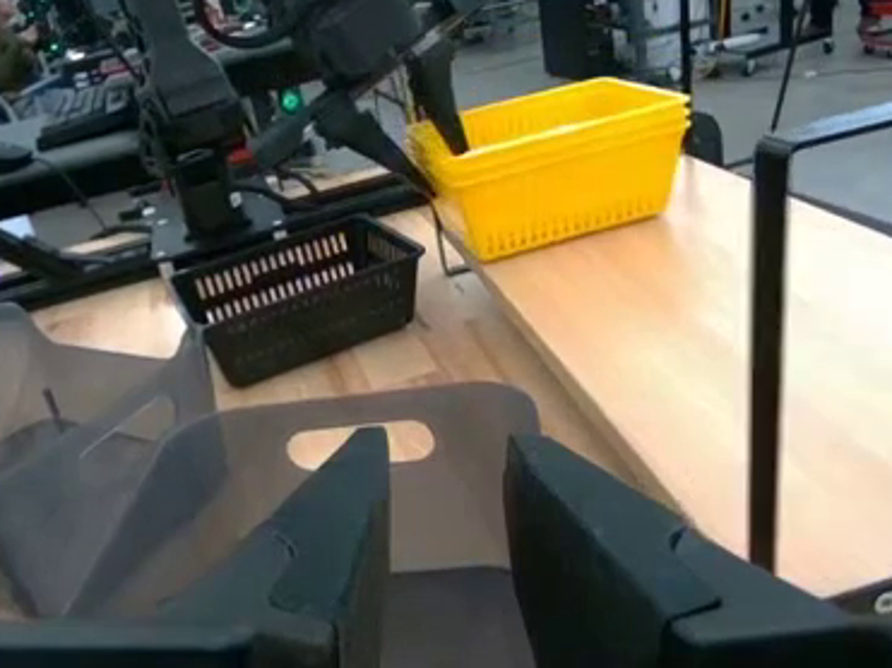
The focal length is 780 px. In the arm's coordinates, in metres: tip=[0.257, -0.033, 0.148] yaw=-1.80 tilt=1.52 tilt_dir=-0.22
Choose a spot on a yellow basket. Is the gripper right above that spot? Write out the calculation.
Yellow basket: at (554, 159)
Where the gripper would land: below the picture
Offset right in the picture: about 0.087 m
Offset up in the picture: about 0.395 m
Picture right, in the arm's axes = (cos(yaw), sin(yaw)) = (cos(-1.80), sin(-1.80)) = (-0.227, -0.974)
Picture up, in the arm's axes = (-sin(yaw), cos(yaw)) = (0.974, -0.227)
Move = offset right * picture right + offset up * picture up = 0.087 * (-0.227, -0.974) + 0.395 * (0.974, -0.227) = (0.365, -0.174) m
Goal = tip + move = (0.257, -0.033) + (0.365, -0.174) = (0.622, -0.207) m
Distance to move = sqrt(0.365^2 + (-0.174)^2) = 0.404 m
Lined up (within 0.02 m)? 0.404 >= 0.02, so no
